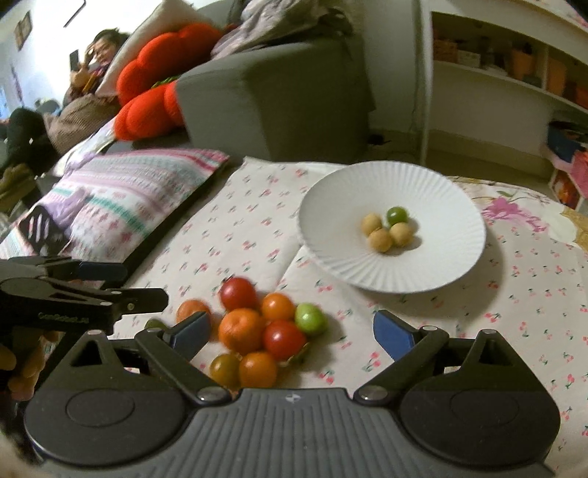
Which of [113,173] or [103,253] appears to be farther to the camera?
[113,173]

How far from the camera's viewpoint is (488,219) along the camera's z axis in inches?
12.34

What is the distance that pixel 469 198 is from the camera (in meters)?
0.27

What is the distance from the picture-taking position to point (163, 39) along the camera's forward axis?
0.49m

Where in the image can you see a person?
(96, 51)

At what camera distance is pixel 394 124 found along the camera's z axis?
1.06 metres

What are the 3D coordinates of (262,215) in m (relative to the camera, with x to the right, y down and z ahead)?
(-0.041, -0.049, 0.379)

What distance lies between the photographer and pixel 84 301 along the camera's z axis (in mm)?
130

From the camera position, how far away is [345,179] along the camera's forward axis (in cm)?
34.6

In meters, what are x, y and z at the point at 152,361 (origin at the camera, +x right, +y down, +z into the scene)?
(-0.042, 0.033, 0.069)

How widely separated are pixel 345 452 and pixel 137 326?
1.024ft

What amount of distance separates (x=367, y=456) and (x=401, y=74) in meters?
1.21

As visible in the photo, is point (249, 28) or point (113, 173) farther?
point (249, 28)

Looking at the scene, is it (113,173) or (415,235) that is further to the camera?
(113,173)

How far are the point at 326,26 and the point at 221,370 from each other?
79.7 centimetres

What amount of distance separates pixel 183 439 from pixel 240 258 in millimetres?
291

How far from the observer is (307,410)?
2.03 inches

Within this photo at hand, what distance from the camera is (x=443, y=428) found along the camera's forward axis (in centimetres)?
4.0

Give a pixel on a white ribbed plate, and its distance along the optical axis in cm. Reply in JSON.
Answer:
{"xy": [440, 264], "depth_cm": 24.2}
